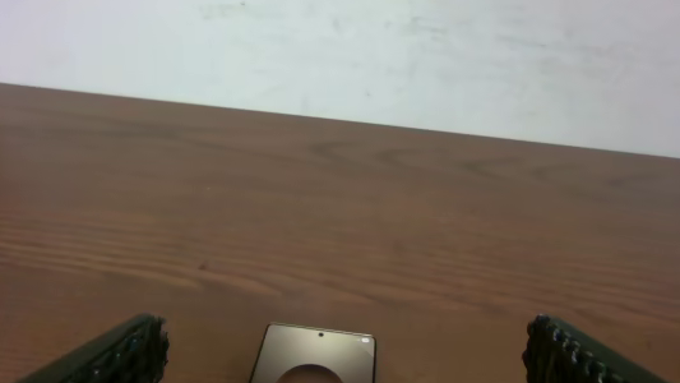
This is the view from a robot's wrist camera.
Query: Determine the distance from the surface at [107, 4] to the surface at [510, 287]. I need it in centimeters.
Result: A straight line from the surface at [107, 4] to the surface at [510, 287] would be 58.2 cm long.
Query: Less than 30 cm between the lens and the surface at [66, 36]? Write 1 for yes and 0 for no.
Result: 0
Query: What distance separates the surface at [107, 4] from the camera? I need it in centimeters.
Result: The surface at [107, 4] sits 53.8 cm from the camera.
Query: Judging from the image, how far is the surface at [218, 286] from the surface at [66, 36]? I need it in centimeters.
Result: The direct distance between the surface at [218, 286] and the surface at [66, 36] works out to 46.1 cm.
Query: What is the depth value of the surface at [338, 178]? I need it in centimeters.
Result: From where the picture was taken, the surface at [338, 178] is about 47.3 cm away.
